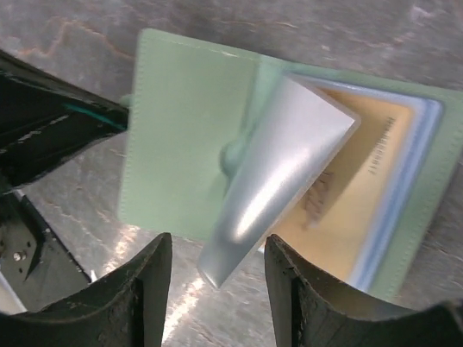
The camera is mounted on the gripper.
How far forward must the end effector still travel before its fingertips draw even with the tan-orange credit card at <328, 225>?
12 millimeters

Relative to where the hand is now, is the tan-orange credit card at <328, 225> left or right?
right

